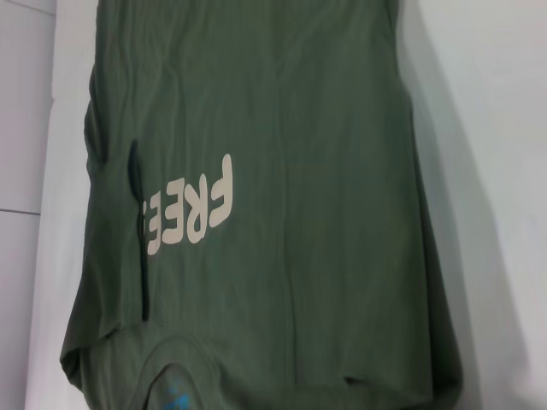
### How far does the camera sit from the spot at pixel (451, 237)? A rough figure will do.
21cm

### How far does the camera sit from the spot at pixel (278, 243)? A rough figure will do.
30cm

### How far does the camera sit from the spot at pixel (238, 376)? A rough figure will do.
32cm

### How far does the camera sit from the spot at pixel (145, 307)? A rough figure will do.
45cm

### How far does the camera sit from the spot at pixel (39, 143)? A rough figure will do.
96cm

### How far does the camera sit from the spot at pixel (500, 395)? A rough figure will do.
19cm

